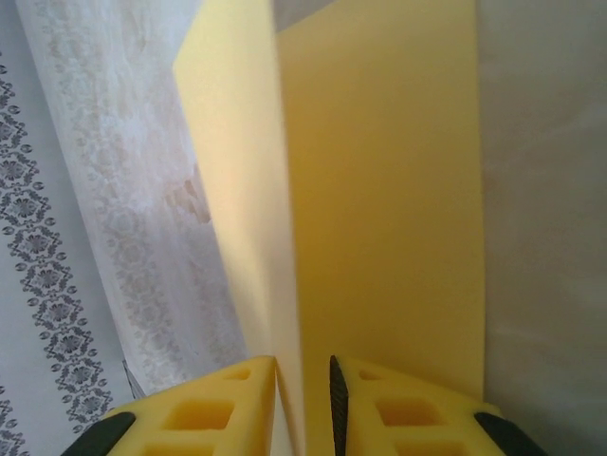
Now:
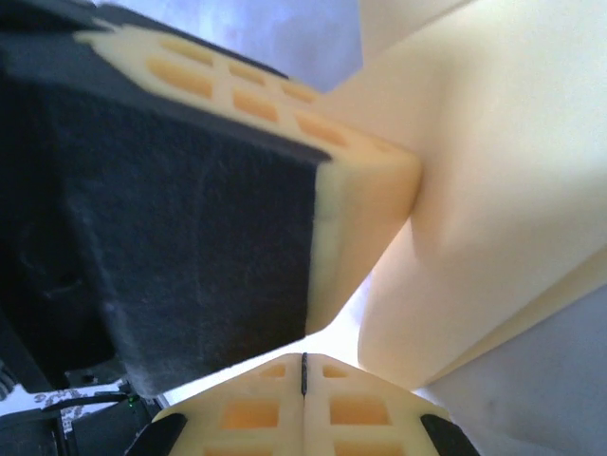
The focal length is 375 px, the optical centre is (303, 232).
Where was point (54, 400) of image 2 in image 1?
out of view
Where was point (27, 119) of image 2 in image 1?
out of view
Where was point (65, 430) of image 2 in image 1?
out of view
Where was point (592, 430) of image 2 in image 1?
out of view
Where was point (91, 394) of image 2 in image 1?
out of view
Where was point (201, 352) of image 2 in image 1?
out of view
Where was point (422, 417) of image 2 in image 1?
on the gripper
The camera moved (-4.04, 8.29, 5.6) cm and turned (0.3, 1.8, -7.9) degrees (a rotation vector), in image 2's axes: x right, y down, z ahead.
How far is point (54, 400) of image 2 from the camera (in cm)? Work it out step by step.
Match in image 1: out of view, so can't triangulate
Depth: about 33.3 cm
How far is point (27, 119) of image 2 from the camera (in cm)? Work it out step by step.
Match in image 1: out of view, so can't triangulate
Depth: about 4.0 cm
